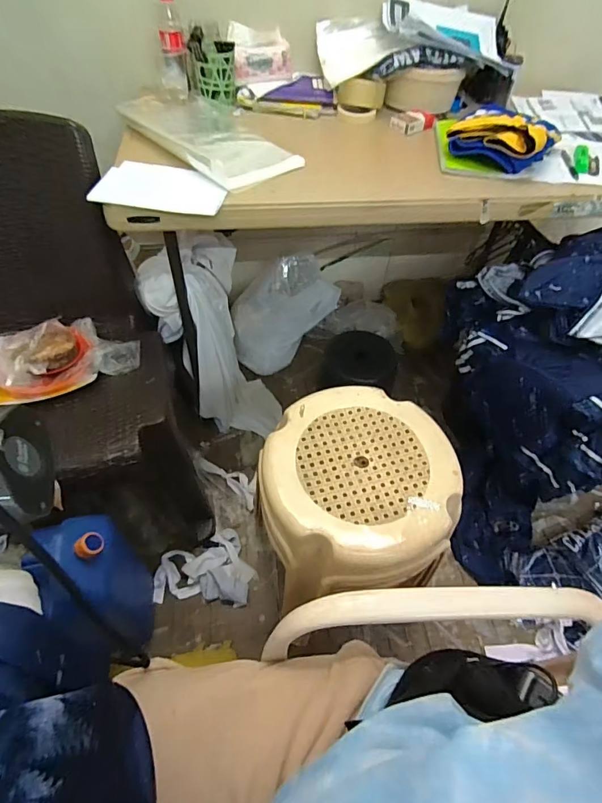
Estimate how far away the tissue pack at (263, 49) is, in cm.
99.1
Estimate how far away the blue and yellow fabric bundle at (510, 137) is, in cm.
86.3
